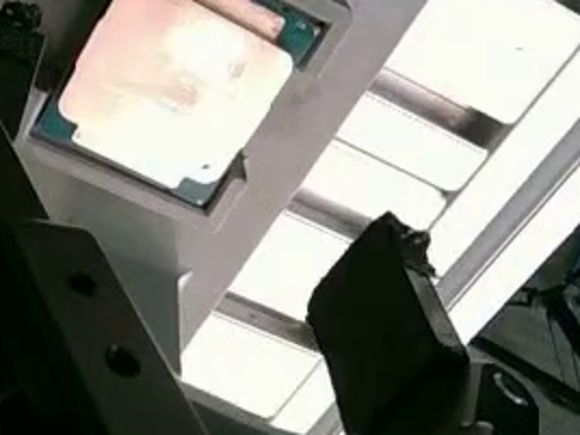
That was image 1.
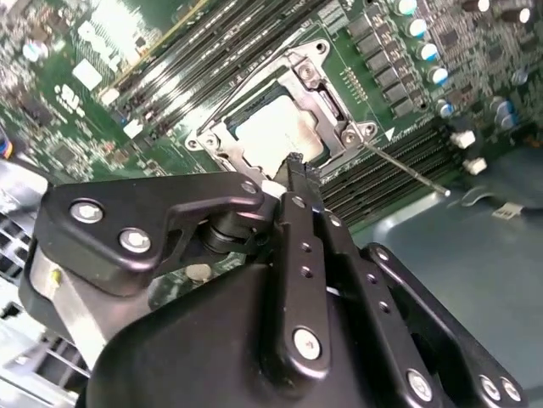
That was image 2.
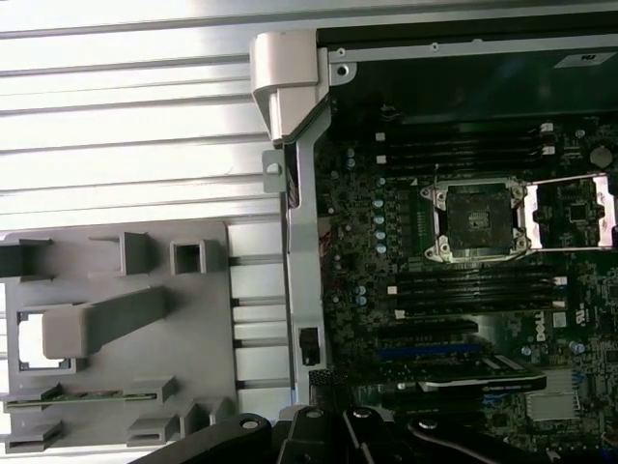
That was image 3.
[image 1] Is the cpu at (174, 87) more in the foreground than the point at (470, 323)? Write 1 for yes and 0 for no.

1

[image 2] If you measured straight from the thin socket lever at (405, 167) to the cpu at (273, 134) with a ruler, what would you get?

approx. 88 mm

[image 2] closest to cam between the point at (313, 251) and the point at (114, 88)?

the point at (313, 251)

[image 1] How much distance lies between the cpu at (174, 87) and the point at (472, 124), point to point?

approx. 85 mm

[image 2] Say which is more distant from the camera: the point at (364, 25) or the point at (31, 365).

the point at (31, 365)

